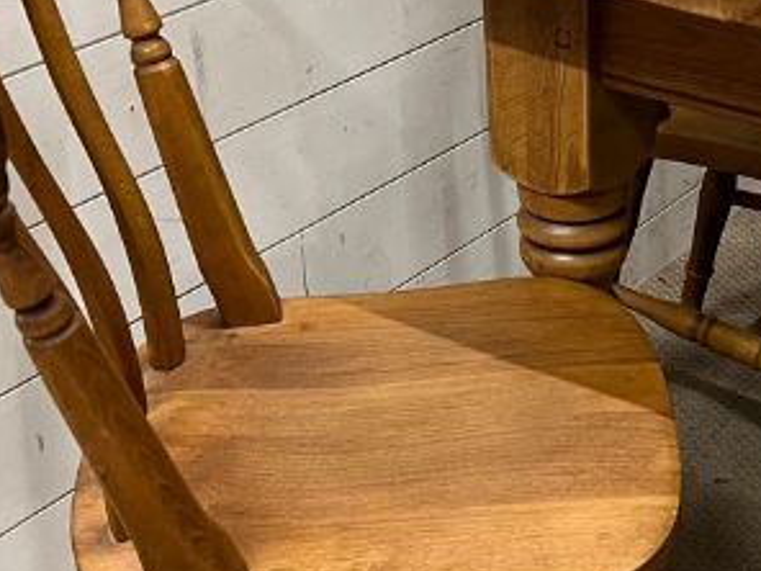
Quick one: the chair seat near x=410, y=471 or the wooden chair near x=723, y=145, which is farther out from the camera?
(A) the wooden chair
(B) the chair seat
(A) the wooden chair
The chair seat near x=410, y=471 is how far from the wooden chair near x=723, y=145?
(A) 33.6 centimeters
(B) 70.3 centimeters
(B) 70.3 centimeters
